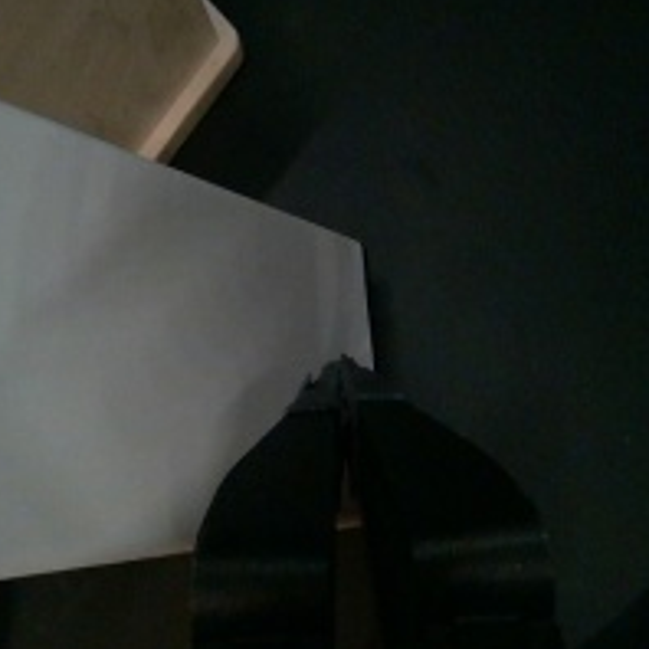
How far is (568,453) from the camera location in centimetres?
17.7

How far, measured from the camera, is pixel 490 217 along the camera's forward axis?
0.649ft

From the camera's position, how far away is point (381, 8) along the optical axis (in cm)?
22.5

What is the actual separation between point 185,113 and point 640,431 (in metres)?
0.20

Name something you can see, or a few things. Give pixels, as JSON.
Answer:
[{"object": "holder", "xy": [93, 290]}]

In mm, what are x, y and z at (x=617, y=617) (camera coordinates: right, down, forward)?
(94, 71, 165)

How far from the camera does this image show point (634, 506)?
0.17 m

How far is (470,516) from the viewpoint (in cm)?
7.6

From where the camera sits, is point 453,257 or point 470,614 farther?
point 453,257

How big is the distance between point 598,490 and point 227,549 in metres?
0.15

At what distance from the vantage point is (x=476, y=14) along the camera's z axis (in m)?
0.22

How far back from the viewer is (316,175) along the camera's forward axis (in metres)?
0.21

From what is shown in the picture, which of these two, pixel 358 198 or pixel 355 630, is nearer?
pixel 355 630

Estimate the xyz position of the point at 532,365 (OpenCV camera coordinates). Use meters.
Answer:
(0.074, 0.011, 0.185)

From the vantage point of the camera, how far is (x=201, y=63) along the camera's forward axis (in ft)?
0.71

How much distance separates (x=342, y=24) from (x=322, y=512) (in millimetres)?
191

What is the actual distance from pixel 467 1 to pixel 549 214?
7.9 cm

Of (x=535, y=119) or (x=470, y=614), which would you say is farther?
(x=535, y=119)
